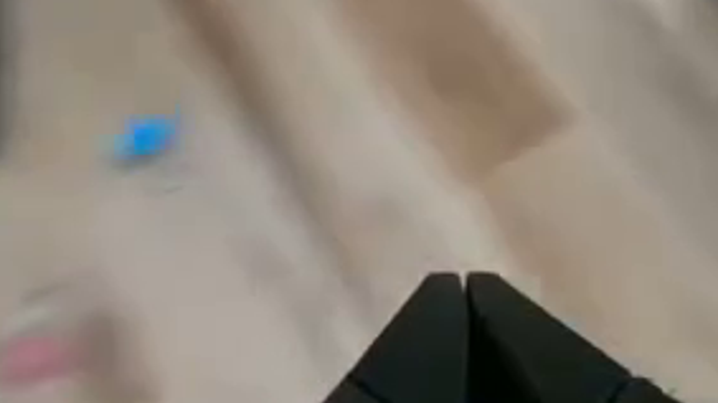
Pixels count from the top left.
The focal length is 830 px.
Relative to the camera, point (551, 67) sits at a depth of 10 inches.
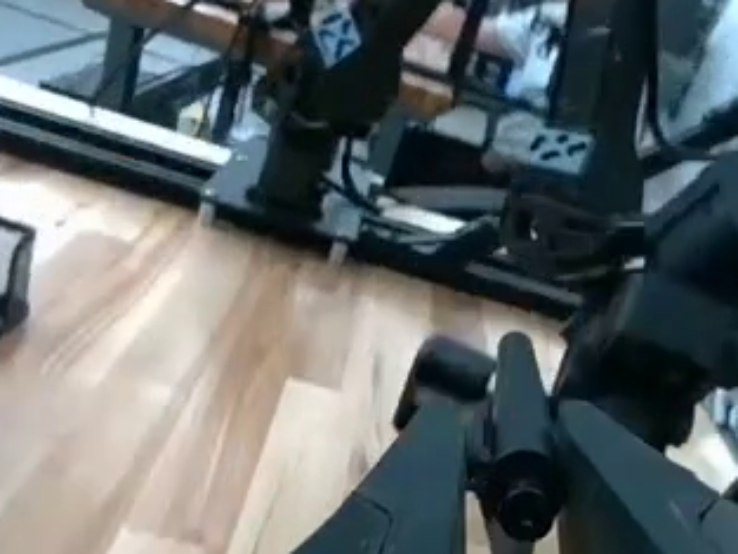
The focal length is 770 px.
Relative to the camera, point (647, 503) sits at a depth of 3 inches.
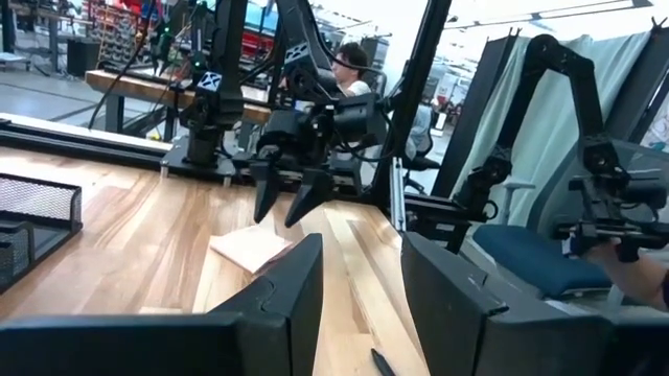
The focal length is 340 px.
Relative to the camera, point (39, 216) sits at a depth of 15 inches.
